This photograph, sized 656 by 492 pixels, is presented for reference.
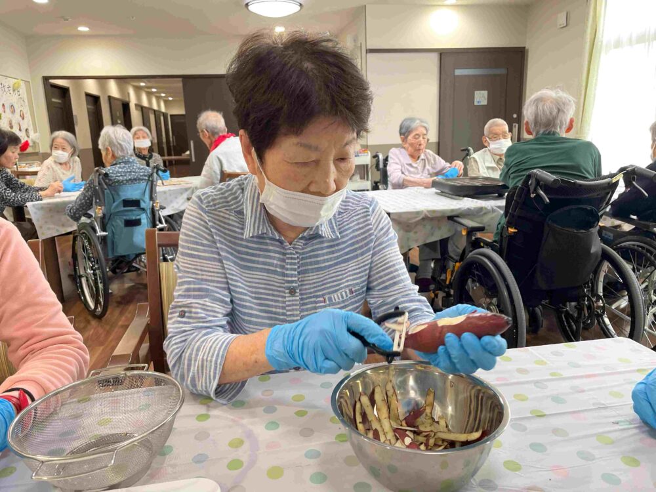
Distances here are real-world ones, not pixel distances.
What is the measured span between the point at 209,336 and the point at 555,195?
147 cm

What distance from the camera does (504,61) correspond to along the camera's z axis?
5812 millimetres

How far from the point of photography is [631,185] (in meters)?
2.01

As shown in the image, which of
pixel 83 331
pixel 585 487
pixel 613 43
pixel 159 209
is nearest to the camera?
pixel 585 487

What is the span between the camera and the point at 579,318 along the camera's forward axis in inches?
84.0

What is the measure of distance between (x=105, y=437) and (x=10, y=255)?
47cm

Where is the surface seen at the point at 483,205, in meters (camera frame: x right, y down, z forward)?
(0.86, -0.22, 2.51)

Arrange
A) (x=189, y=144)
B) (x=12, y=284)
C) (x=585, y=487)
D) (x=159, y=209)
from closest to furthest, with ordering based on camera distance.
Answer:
1. (x=585, y=487)
2. (x=12, y=284)
3. (x=159, y=209)
4. (x=189, y=144)

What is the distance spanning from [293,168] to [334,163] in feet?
0.27

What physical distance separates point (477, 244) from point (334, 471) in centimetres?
192

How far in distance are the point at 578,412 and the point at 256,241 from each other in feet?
2.22

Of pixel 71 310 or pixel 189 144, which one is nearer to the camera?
pixel 71 310

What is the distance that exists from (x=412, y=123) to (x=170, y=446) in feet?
11.4

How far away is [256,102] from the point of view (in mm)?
837

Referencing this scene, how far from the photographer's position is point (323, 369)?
731mm

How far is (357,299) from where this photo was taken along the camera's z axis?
3.49 ft

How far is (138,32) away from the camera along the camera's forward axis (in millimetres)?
6125

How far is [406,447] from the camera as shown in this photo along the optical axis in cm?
61

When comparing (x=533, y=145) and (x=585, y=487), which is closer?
(x=585, y=487)

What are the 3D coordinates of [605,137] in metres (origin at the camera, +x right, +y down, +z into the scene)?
(2.64, -1.03, 4.34)

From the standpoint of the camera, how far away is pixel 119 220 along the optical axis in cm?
292

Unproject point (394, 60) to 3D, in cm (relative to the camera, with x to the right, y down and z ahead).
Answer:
(84, -234, 574)
